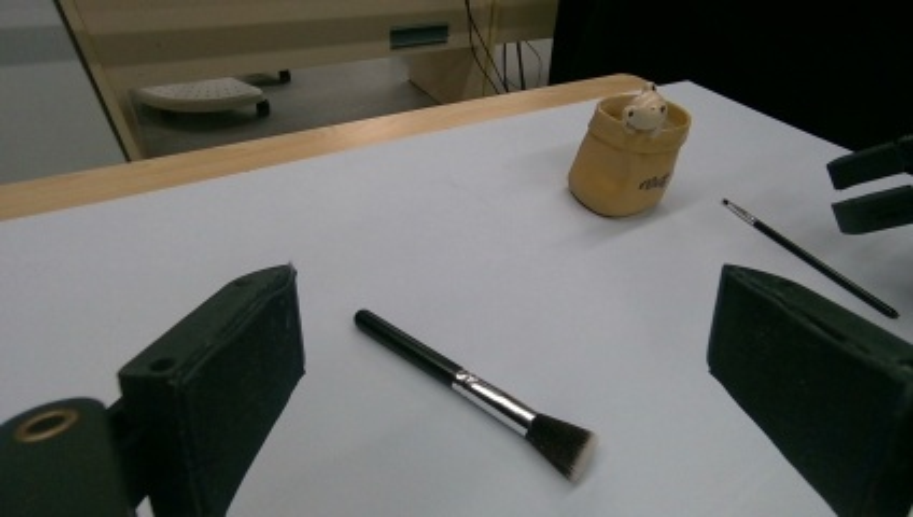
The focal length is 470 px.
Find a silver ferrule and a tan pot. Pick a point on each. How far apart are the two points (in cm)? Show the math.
Silver ferrule: at (502, 406), depth ≈ 23.6 cm
Tan pot: at (619, 177), depth ≈ 36.2 cm
Offset across the image ≈ 17.1 cm
Depth offset = 36.2 − 23.6 = 12.6 cm
Total distance = √(offset across the image² + depth offset²) = √(17.1² + 12.6²) = 21.2 cm
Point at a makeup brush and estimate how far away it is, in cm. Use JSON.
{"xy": [563, 440], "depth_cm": 22.0}
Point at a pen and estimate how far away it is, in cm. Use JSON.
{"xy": [860, 294], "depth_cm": 33.5}
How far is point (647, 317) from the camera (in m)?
0.30
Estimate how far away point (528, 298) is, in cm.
30.9
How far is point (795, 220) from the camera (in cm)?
40.4
